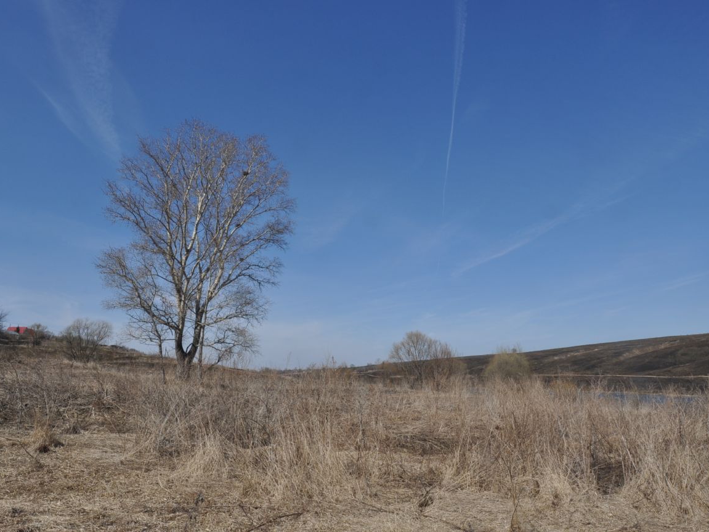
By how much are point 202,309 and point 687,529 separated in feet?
48.9

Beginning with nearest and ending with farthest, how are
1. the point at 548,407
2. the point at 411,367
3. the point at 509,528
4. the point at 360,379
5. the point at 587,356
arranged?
the point at 509,528
the point at 548,407
the point at 360,379
the point at 411,367
the point at 587,356

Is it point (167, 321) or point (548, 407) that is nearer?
point (548, 407)

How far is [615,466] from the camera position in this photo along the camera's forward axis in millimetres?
6717

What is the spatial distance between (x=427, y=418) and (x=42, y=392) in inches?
299

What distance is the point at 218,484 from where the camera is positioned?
5084 mm

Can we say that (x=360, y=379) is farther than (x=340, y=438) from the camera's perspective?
Yes

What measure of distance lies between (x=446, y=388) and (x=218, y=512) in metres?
10.7

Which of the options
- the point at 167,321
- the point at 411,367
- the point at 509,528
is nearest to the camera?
the point at 509,528

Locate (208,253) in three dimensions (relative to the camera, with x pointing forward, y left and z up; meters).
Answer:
(17.17, 5.56, 0.46)

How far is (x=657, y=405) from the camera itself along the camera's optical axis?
8639mm

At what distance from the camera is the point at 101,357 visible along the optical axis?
2411 cm

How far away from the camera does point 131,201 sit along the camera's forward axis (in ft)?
53.7

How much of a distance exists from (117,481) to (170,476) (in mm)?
569

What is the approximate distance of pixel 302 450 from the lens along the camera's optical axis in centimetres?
572

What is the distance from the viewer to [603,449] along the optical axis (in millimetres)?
7205

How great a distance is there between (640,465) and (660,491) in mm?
724

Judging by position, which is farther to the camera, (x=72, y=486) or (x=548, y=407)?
(x=548, y=407)

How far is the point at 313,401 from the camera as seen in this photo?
7966 millimetres

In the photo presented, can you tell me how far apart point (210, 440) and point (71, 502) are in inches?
82.1

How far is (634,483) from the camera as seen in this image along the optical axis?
17.8ft

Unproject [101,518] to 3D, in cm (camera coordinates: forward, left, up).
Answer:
(390, 220, -219)

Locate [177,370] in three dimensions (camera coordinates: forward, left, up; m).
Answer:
(11.66, 4.58, -2.70)
